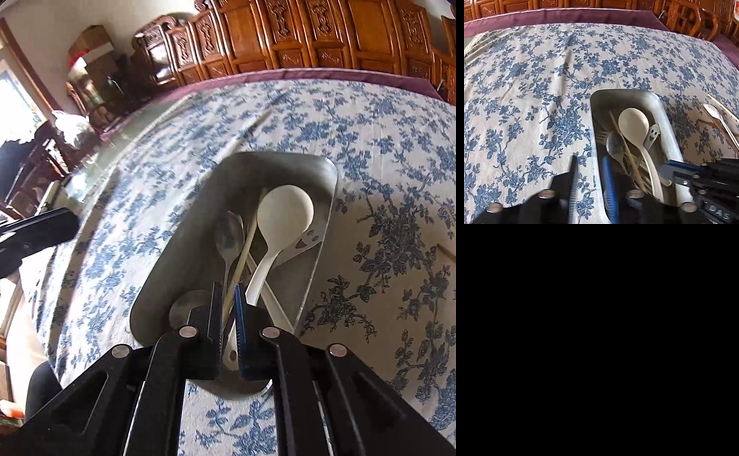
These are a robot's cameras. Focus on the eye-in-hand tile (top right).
### How far away from the viewer does the spot at pixel (498, 134) sit, in centimeters?
27.0 centimetres

### Measure how far the tablecloth at (507, 109) and the spot at pixel (650, 209) are from each other. Answer in centimeters.
31.9 centimetres

### Give me the depth of the tablecloth at (507, 109). Answer in centimeters.
30.7 centimetres

### Give me the depth of the spot at pixel (650, 209). Answer in centimeters.
7.1 centimetres

